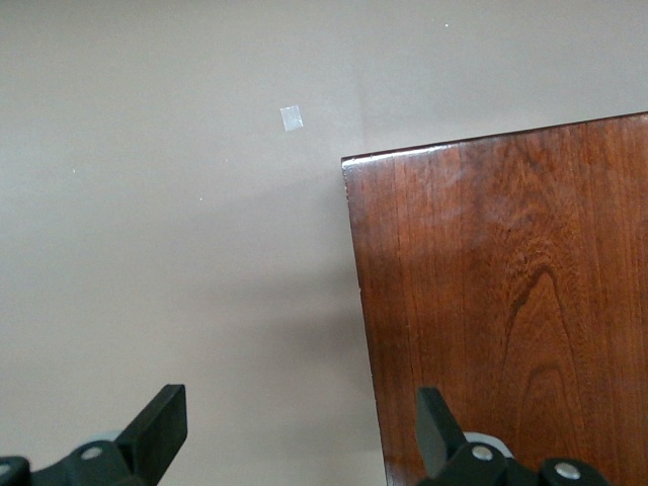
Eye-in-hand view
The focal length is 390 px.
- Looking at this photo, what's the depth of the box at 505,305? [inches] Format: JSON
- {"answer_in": 13.2}
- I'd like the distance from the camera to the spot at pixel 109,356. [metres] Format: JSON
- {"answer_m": 0.590}
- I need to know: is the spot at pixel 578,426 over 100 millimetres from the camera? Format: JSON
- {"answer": true}
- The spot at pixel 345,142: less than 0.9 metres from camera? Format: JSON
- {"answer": true}
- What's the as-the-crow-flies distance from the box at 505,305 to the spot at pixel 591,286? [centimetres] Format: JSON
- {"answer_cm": 7.4}
